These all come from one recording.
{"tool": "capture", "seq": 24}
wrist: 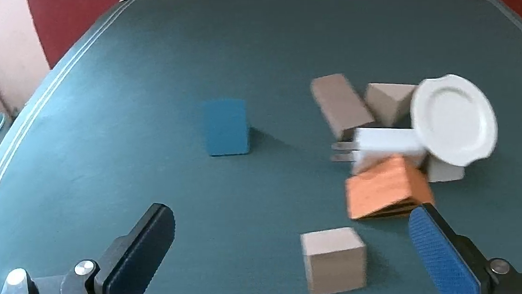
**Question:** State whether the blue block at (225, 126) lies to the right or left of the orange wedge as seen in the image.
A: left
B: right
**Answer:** A

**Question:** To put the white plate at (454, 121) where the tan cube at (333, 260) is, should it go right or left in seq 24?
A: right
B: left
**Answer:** B

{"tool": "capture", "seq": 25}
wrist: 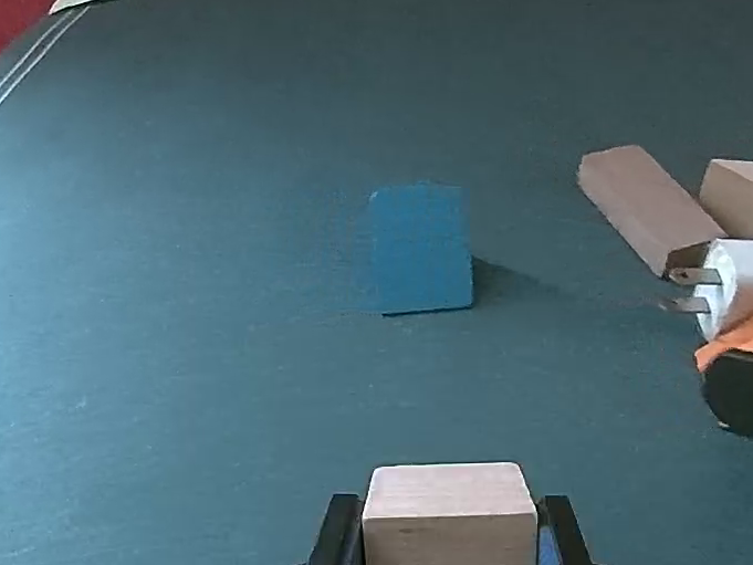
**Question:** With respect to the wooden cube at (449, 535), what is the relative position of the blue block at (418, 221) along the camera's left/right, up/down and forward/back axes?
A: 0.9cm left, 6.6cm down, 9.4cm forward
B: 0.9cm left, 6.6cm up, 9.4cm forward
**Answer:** B

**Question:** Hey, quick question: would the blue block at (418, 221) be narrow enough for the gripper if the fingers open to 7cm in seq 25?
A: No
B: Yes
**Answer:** B

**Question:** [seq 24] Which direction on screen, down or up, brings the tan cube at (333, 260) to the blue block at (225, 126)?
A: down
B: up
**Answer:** B

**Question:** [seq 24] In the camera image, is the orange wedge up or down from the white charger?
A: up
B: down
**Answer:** B

